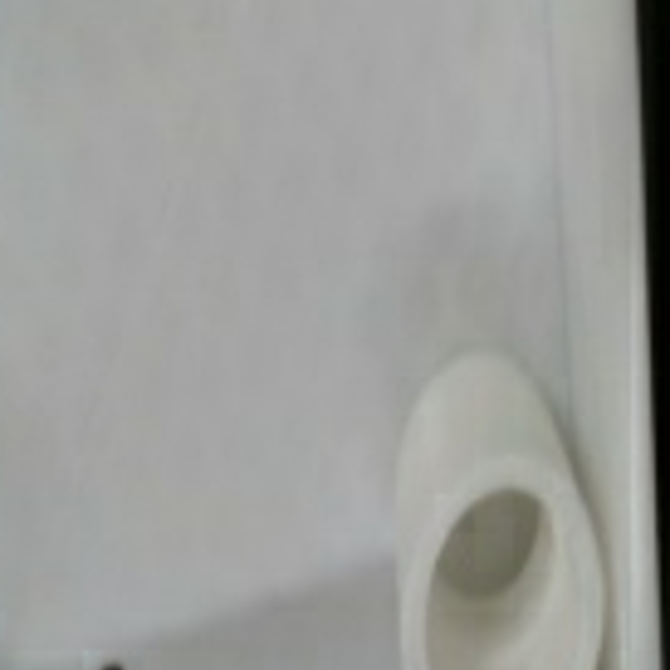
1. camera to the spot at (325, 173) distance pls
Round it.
14 cm
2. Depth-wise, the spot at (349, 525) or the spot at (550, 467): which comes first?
The spot at (550, 467)
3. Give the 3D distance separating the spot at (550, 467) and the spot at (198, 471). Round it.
6 cm
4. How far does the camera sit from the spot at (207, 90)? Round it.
13 cm
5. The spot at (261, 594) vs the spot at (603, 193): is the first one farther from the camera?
Yes
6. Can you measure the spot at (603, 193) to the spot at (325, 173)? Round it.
5 cm
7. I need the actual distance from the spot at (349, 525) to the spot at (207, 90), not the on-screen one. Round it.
5 cm
